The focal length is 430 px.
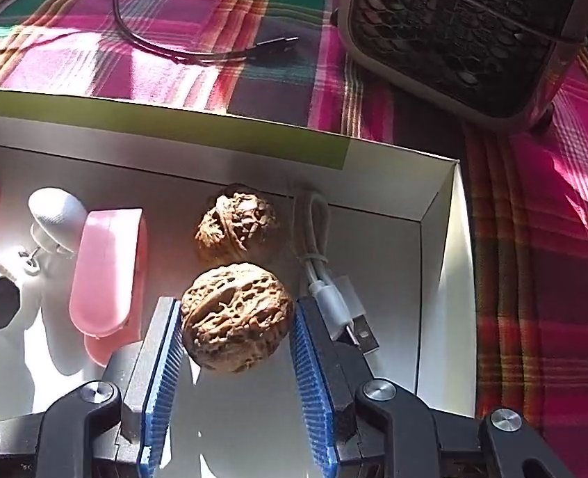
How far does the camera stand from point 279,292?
112mm

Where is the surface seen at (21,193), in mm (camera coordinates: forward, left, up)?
(145, 108, 17)

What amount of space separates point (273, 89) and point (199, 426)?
0.147 metres

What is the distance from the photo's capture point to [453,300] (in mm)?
117

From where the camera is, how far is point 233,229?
123 mm

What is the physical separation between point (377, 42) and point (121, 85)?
4.88 inches

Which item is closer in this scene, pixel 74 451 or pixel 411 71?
pixel 74 451

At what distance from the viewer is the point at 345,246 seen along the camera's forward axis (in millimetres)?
150

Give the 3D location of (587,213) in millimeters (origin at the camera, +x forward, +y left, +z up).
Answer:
(179, -150, 9)

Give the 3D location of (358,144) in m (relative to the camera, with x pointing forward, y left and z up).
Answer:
(0.132, -0.021, 0.029)

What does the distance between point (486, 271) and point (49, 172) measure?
178mm

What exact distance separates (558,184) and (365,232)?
0.117m

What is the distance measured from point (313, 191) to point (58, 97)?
98 mm

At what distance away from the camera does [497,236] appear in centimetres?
16.4

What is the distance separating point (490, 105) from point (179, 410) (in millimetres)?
174

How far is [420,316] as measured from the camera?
0.457 feet

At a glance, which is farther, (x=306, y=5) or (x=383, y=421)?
(x=306, y=5)

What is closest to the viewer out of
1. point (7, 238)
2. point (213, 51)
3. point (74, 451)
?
point (74, 451)

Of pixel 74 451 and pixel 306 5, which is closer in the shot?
pixel 74 451

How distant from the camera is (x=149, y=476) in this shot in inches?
2.64

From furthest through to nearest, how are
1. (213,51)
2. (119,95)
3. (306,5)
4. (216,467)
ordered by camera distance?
(306,5) → (213,51) → (119,95) → (216,467)

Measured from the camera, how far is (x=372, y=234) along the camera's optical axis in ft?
0.504

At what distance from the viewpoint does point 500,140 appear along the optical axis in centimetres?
19.7
